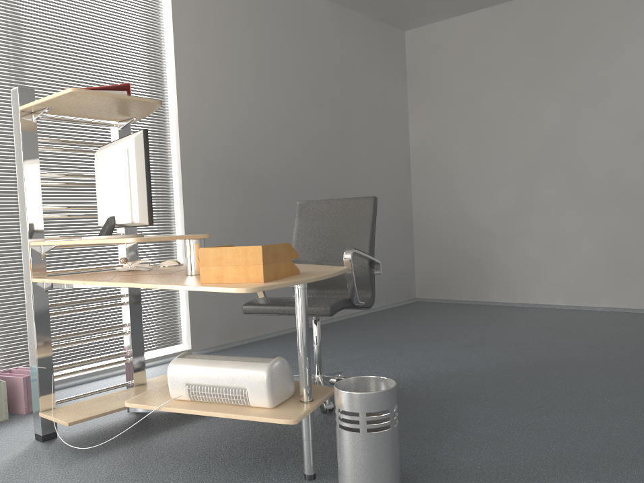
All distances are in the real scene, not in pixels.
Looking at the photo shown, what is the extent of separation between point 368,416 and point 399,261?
4.42 m

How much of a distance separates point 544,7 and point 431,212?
2.27 m

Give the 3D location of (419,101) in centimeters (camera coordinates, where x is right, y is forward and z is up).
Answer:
(107, 653, 153)

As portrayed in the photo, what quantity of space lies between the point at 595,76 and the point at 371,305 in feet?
11.8

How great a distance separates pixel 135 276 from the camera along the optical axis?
2434 mm

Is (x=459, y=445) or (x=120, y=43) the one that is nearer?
(x=459, y=445)

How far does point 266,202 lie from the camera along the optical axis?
16.2 feet

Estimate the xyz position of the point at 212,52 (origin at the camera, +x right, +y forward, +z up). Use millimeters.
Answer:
(-826, 4525, 1427)

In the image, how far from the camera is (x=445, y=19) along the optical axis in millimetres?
6259

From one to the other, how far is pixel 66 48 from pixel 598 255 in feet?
15.2

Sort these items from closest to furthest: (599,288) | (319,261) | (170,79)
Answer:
(319,261) < (170,79) < (599,288)

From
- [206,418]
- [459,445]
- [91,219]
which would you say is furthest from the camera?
[91,219]

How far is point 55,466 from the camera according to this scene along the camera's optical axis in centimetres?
236

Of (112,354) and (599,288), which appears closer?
(112,354)

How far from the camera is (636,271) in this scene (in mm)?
5207

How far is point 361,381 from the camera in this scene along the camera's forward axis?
81.9 inches

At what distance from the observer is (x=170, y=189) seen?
4294 millimetres

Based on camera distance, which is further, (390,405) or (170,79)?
(170,79)

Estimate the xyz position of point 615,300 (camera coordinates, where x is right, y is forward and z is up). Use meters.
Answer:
(2.64, 5.34, -0.53)

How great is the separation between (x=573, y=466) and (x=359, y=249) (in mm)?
1311

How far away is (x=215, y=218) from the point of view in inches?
178

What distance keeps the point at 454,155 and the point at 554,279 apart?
64.4 inches

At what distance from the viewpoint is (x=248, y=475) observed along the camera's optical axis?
7.14ft
